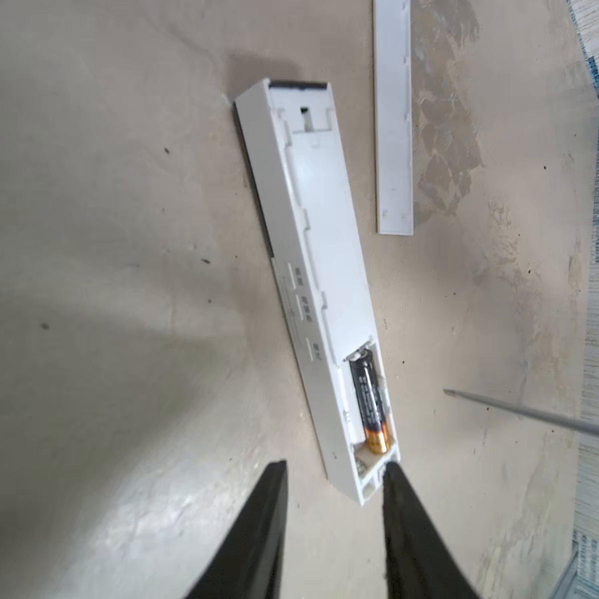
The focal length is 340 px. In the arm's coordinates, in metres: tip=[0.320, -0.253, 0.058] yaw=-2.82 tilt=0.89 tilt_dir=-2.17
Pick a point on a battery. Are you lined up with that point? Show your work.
Battery: pixel (360, 360)
Spot straight below the gripper: (248, 438)
Error right in the picture: about 0.036 m
Error up in the picture: about 0.026 m
Picture right, in the arm's axes = (cos(yaw), sin(yaw)) = (cos(-2.82), sin(-2.82)) = (-0.949, -0.316)
Picture up, in the arm's axes = (-sin(yaw), cos(yaw)) = (0.316, -0.949)
Move = error right * picture right + error up * picture up = 0.036 * (-0.949, -0.316) + 0.026 * (0.316, -0.949) = (-0.026, -0.036) m
New position = tip + move = (0.320, -0.253) + (-0.026, -0.036) = (0.294, -0.289) m
Length of the move = sqrt((-0.026)^2 + (-0.036)^2) = 0.044 m
Lined up (within 0.02 m)? 0.044 >= 0.02, so no
